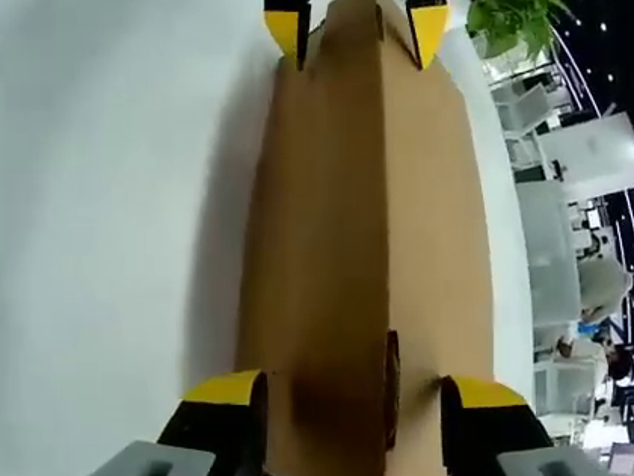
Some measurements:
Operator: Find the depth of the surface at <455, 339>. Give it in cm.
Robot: 13.6 centimeters
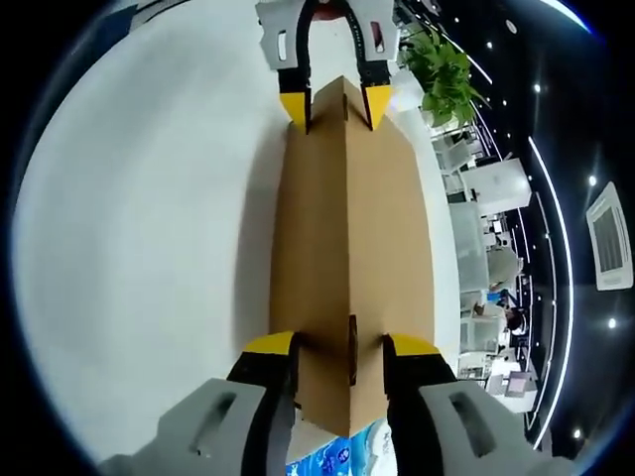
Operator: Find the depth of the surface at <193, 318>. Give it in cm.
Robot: 12.4 centimeters
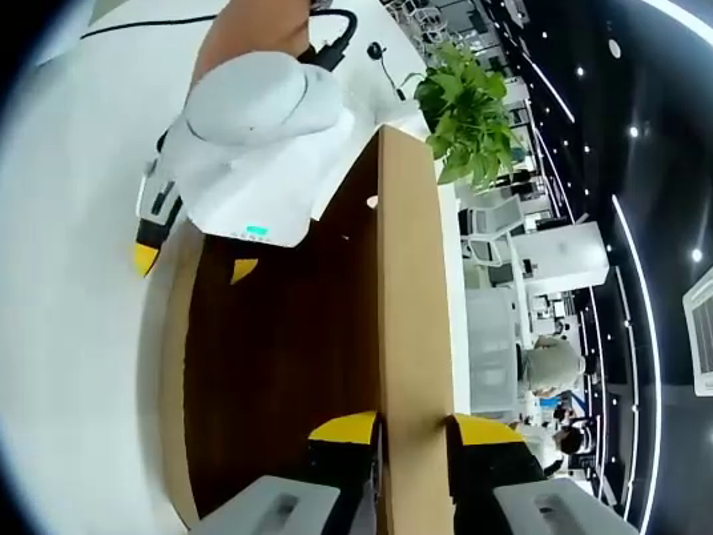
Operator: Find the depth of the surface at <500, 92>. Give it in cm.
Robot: 43.3 centimeters
